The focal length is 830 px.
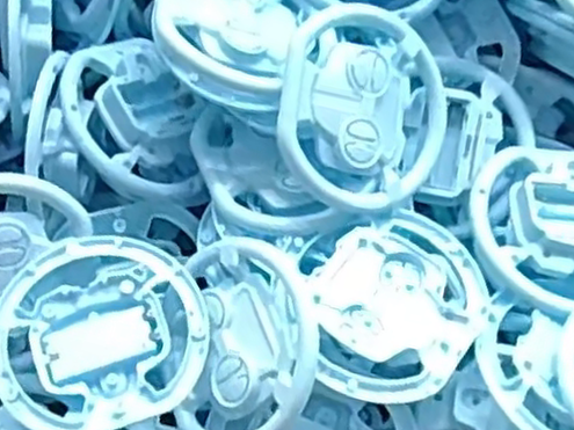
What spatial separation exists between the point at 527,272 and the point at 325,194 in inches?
4.37

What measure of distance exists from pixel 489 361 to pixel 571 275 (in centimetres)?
6.5

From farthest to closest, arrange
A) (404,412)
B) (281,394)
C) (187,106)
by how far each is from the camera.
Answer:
(187,106), (404,412), (281,394)

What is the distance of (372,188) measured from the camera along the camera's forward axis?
0.441 m

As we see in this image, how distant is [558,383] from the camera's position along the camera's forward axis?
40.0cm

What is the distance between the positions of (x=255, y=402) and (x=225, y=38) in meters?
0.181

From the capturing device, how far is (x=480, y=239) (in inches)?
17.51

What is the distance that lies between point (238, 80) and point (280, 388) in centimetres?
15.8

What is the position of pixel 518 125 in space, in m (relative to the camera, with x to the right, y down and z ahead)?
(0.131, -0.051, 0.479)

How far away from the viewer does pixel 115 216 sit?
1.475ft

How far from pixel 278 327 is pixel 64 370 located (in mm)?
107

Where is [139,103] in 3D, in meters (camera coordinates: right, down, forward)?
(-0.082, -0.062, 0.461)

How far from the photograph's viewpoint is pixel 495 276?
0.440 m

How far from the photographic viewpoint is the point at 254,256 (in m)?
0.416

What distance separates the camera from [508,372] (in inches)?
16.00

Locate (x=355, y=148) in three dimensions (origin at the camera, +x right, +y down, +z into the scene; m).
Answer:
(0.035, -0.033, 0.424)

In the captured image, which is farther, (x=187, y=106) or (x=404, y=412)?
(x=187, y=106)

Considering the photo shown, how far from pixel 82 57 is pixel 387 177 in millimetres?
181

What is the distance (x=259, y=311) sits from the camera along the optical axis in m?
0.404

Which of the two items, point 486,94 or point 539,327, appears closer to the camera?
point 539,327

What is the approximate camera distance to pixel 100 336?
1.357 feet

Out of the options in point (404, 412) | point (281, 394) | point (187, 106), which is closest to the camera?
point (281, 394)

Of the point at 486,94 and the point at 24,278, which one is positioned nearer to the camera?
the point at 24,278
